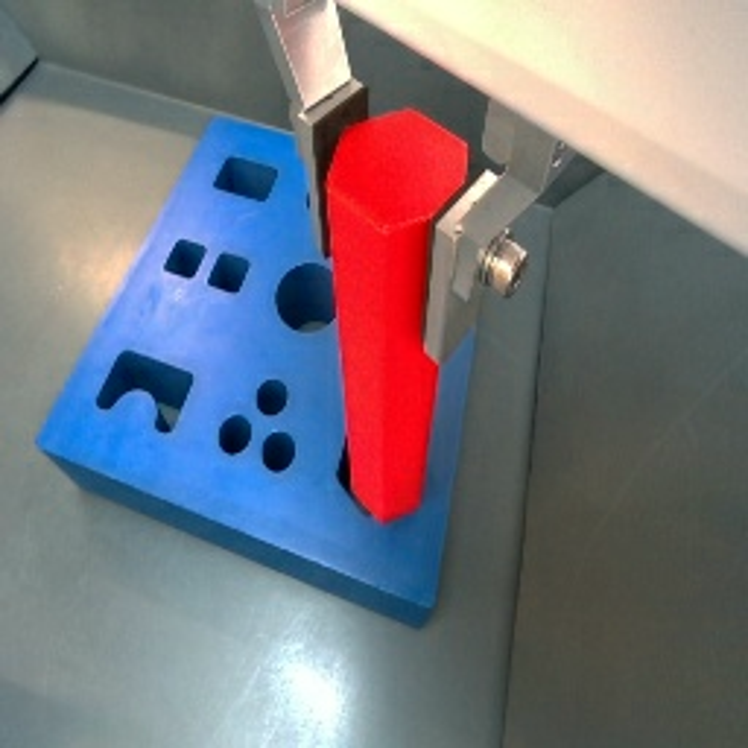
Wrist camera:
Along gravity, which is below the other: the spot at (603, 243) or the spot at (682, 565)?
the spot at (603, 243)
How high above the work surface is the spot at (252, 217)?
roughly 5.1 centimeters
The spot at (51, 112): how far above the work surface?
roughly 0.0 centimeters
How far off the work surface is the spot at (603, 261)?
roughly 4.5 centimeters
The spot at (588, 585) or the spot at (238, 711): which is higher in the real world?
the spot at (588, 585)
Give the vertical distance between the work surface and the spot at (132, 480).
roughly 4.9 centimeters
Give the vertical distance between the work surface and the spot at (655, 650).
roughly 6.4 centimeters
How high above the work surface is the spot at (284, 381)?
roughly 5.0 centimeters
